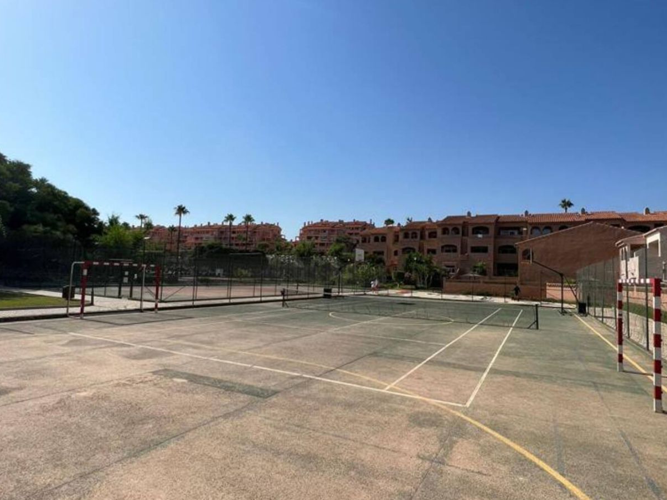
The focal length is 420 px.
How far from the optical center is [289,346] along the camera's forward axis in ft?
41.7

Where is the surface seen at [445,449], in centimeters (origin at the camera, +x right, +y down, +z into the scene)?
(143, 255, 533)

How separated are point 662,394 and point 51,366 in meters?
12.9

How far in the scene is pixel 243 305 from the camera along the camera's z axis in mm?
28709

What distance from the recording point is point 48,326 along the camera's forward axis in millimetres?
14869

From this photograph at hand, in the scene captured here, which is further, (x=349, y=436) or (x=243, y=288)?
(x=243, y=288)

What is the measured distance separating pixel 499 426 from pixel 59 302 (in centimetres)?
2430

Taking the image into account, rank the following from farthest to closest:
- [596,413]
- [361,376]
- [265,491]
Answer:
[361,376], [596,413], [265,491]

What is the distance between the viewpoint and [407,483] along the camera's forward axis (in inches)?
173

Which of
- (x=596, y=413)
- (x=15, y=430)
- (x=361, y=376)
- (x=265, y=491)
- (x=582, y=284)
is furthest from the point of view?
(x=582, y=284)

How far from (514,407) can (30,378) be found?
8.88m

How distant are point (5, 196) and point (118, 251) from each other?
27.2 m

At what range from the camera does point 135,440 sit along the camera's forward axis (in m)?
5.24

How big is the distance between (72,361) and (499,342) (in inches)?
533

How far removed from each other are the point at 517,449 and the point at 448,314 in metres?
23.4

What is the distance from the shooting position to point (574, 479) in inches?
182

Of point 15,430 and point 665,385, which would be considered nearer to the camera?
point 15,430

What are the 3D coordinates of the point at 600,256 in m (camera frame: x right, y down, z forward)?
(37.79, 1.01, 59.23)

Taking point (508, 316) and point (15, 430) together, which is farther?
point (508, 316)

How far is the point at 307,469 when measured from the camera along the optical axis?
463cm

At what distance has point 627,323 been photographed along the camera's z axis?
17.0 m

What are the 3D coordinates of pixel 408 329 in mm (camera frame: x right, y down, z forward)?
(3303, 3531, 18440)

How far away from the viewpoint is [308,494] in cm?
407
